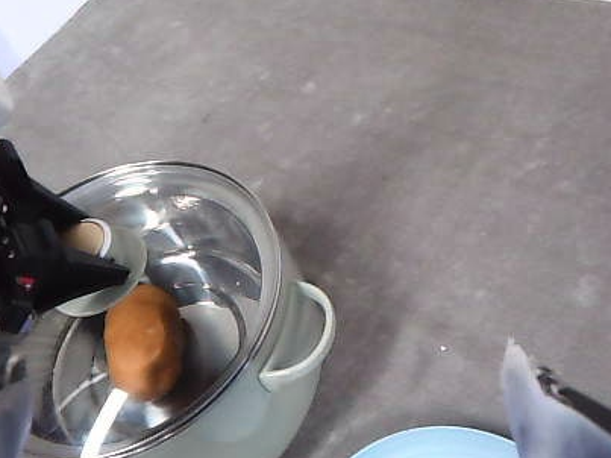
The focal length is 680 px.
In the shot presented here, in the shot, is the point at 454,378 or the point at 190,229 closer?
the point at 454,378

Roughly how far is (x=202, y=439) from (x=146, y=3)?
72.6cm

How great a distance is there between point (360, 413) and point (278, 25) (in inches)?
20.59

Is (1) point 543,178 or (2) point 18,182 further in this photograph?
(1) point 543,178

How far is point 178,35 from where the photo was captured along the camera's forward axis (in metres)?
0.894

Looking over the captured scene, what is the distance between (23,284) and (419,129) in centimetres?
43.2

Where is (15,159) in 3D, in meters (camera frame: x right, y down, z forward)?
(-0.173, -0.041, 0.404)

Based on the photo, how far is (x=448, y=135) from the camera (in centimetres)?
67.3

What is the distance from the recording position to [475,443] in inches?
18.39

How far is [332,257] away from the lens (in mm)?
617

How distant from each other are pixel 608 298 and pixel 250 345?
287mm

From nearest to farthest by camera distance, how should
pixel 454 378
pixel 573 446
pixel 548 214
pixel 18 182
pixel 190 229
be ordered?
pixel 573 446
pixel 18 182
pixel 454 378
pixel 190 229
pixel 548 214

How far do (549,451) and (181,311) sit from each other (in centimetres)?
50.6

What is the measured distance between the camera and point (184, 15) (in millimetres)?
921

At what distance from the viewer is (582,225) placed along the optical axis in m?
0.577

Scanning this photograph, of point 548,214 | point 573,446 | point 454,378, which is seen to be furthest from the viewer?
point 548,214

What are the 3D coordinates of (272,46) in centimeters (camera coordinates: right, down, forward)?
(-4.1, -22.1, 83.1)

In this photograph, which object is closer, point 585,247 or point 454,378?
point 454,378

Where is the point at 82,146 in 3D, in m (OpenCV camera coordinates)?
(-0.262, -0.097, 0.797)

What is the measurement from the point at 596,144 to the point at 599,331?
0.615 ft

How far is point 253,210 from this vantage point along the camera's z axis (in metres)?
0.483

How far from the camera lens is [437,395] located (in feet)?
1.694

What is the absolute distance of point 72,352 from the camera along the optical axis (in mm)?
544
